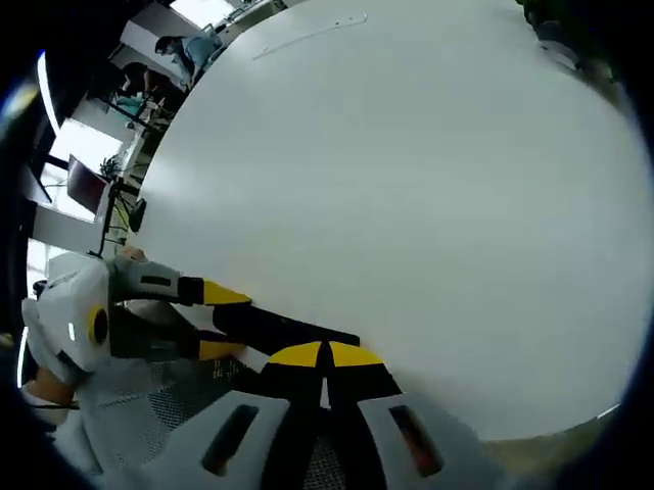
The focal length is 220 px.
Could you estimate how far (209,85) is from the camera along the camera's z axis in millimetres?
454

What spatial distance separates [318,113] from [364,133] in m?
0.069

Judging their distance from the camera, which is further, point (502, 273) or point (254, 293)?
point (254, 293)

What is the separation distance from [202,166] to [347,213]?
279 mm

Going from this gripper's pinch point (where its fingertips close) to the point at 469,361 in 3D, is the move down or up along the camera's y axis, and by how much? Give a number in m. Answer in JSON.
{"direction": "down", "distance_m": 0.023}

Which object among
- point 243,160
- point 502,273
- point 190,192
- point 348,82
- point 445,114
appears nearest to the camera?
point 502,273

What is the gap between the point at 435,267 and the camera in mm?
131

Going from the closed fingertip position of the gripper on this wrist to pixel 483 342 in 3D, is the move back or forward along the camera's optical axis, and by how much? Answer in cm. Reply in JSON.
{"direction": "back", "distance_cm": 2.4}

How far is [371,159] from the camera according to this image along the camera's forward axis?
0.550 feet

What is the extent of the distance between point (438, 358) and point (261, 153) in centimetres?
26.8

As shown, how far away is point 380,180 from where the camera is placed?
0.527ft

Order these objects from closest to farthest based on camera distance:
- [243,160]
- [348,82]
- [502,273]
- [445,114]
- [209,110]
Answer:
1. [502,273]
2. [445,114]
3. [348,82]
4. [243,160]
5. [209,110]

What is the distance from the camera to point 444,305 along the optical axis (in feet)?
0.403

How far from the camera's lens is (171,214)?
1.068 feet

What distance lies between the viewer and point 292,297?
174 millimetres

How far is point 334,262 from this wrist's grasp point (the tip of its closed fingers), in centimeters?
5.6

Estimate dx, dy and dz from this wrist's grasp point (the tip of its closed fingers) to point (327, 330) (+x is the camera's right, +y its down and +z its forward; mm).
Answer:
(-10, 7, 21)

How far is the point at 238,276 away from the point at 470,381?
0.225 meters

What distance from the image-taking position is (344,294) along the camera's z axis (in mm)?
155

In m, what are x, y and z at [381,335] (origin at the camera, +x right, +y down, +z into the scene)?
(0.039, 0.063, 0.137)

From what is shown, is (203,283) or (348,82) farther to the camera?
(348,82)

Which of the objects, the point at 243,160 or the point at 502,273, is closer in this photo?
the point at 502,273

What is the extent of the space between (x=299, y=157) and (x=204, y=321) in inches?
8.36

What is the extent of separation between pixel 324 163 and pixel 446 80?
164mm

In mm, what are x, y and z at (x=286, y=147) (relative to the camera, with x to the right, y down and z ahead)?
(-42, -107, 215)

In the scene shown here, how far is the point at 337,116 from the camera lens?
0.194 meters

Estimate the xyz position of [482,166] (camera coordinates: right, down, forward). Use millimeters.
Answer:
(120, -60, 125)
